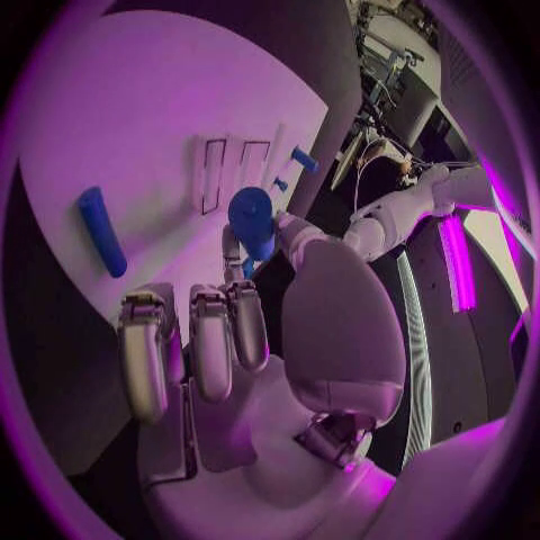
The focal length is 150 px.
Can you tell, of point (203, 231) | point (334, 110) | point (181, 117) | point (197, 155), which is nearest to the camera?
point (181, 117)

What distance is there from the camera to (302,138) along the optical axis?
0.707 ft

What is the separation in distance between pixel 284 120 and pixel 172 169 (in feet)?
0.467

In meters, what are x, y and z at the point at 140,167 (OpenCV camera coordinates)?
(-0.078, -0.051, 0.066)

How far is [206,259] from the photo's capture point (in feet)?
0.638

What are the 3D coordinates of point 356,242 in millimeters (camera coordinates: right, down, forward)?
(197, -48, 295)

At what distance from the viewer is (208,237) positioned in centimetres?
17.2

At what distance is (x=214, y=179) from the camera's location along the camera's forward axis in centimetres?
11.3

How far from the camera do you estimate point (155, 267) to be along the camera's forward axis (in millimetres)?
121

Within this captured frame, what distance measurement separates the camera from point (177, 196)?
0.104 m

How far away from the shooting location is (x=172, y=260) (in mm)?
138

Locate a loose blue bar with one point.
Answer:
(101, 231)

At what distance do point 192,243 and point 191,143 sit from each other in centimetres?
8.7

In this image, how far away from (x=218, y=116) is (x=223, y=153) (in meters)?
0.025

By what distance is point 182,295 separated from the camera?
190 mm

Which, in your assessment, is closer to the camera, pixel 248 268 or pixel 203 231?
pixel 203 231

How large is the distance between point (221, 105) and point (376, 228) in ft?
1.131
